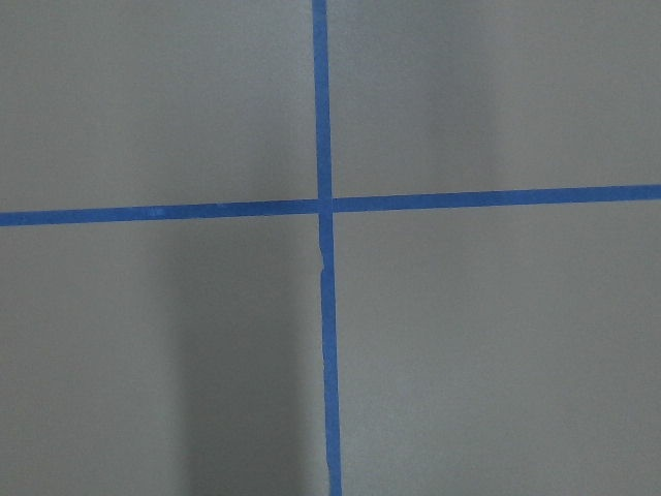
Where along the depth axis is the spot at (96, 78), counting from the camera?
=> The distance from the camera to the spot at (96, 78) is 0.341 m.
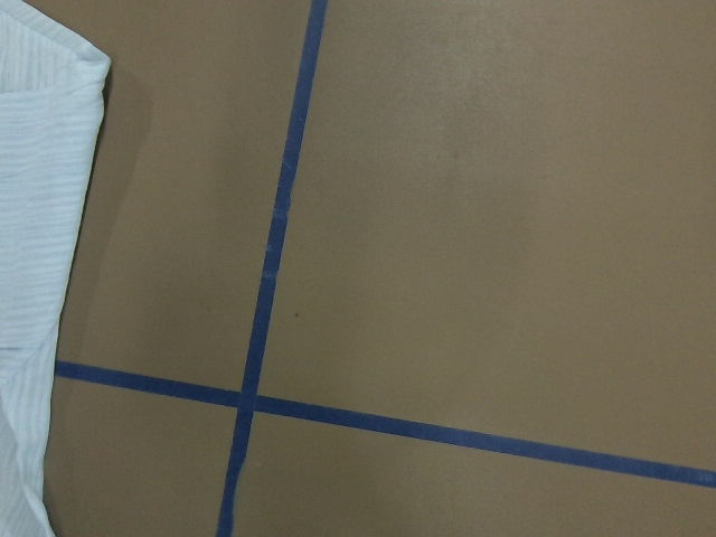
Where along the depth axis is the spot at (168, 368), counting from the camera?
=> The distance from the camera to the spot at (168, 368) is 0.316 m.
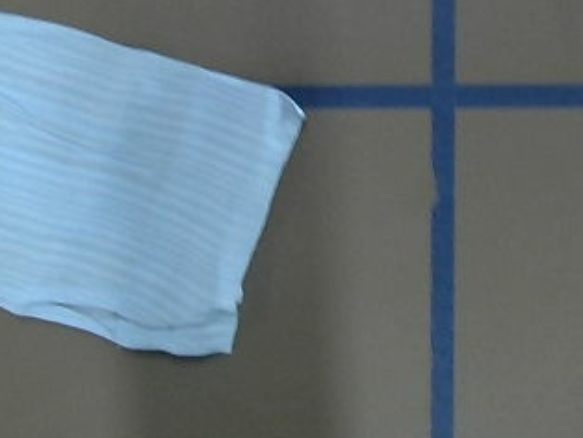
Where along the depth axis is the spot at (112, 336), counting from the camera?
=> The distance from the camera to the spot at (112, 336) is 0.381 m.
